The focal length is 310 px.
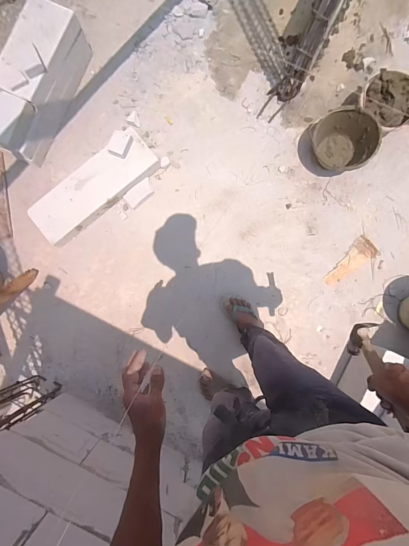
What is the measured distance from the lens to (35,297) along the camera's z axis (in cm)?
134.3

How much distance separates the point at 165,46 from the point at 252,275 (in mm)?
1093

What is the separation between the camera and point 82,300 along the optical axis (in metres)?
1.347

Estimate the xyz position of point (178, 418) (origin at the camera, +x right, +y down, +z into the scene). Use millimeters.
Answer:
(-111, 623, 1298)

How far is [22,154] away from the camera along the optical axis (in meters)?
1.291

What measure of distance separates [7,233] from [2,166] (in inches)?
11.54

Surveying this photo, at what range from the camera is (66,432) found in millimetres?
1025

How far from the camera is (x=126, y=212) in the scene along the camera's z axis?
4.513 ft

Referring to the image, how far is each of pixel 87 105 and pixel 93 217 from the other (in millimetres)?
503

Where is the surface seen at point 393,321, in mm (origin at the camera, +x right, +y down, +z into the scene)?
(801, 211, 1351)

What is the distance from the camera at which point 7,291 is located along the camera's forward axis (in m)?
1.235

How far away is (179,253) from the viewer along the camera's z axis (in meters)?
1.380

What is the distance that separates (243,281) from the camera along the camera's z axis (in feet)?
4.524

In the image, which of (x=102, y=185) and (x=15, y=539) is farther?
(x=102, y=185)

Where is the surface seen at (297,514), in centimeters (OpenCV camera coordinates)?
(8.4, 21.9, 27.6)

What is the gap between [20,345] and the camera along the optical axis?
132.9 cm

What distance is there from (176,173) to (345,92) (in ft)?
2.642

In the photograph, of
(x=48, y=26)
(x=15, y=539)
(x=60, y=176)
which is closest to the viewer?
(x=15, y=539)

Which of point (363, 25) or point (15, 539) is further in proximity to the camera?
point (363, 25)

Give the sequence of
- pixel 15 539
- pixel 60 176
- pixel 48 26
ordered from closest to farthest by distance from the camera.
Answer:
pixel 15 539, pixel 48 26, pixel 60 176

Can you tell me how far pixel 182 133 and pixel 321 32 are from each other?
0.617 metres

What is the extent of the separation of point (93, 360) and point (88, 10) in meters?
1.534
